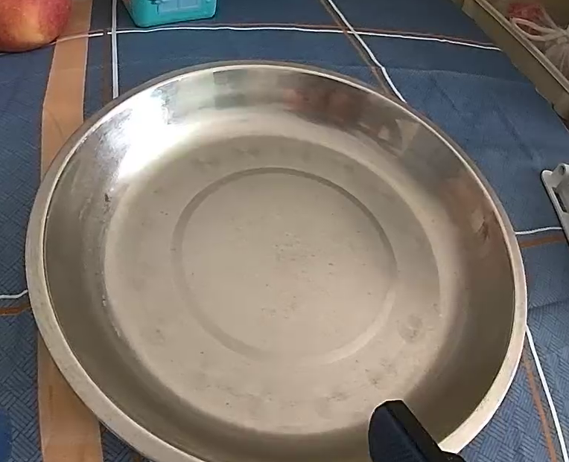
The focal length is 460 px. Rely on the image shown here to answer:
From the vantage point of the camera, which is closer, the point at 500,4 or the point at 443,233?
the point at 443,233

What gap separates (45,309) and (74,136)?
0.10 metres

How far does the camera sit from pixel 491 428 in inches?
7.57

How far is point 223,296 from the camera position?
207mm

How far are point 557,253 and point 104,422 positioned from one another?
0.941 ft

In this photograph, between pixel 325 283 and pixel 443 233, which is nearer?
pixel 325 283

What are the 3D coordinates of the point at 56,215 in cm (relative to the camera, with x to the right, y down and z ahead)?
(-10.0, -0.8, 18.4)

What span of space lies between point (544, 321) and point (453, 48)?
28.0 centimetres

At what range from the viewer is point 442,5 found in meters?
0.47

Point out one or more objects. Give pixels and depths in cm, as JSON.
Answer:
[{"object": "empty steel plate", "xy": [275, 280], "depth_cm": 21.8}]

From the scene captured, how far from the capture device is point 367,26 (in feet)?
1.28

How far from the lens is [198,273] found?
0.21 meters

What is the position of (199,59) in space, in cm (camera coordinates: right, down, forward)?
(-5.6, -12.3, 30.4)

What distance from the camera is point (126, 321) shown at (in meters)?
0.19

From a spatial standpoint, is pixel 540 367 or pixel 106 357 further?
pixel 540 367

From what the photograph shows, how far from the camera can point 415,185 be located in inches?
10.31

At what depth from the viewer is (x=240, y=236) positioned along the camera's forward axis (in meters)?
0.23

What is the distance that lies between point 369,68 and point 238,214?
0.612ft
